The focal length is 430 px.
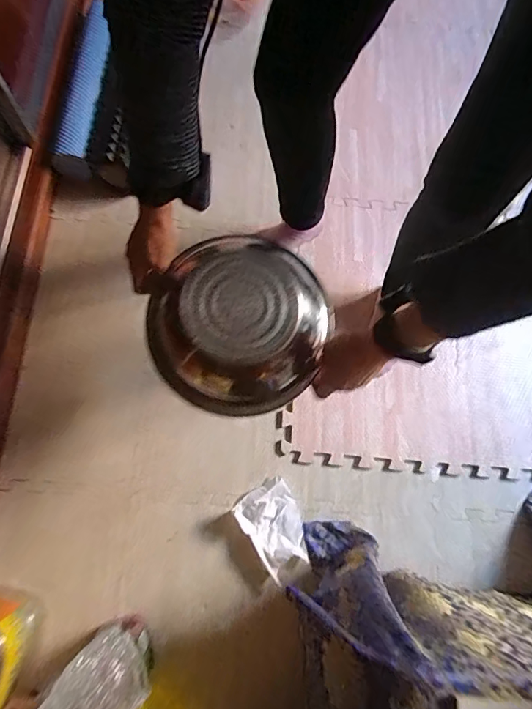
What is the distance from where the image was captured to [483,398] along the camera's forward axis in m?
0.89

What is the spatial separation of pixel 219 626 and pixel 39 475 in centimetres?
41.7

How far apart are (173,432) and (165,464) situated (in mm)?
61

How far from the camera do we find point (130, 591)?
0.76 m

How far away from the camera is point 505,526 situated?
2.786 ft

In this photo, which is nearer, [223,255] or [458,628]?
[223,255]

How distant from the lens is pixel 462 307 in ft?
1.22

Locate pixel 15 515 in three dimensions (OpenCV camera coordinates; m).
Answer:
(-0.451, 0.287, 0.762)

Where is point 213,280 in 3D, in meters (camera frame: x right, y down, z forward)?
(-0.064, -0.090, 0.507)

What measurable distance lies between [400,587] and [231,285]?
580 mm

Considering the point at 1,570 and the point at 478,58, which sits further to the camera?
the point at 478,58

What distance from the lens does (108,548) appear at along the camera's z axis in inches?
30.54

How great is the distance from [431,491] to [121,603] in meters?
0.59

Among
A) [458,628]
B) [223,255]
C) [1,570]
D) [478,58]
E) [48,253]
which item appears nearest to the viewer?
[223,255]

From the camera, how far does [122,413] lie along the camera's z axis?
0.83 meters

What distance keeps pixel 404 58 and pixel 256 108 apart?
0.44 m

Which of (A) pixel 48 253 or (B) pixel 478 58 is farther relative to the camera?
(B) pixel 478 58

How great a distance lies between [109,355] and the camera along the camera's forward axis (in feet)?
2.75

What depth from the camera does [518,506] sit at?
859mm

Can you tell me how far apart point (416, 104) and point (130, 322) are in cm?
87.4

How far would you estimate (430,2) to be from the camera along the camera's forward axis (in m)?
1.09

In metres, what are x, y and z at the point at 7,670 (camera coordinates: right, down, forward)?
(-0.352, 0.427, 0.589)

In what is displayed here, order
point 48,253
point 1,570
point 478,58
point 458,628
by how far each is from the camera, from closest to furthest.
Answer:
1. point 458,628
2. point 1,570
3. point 48,253
4. point 478,58
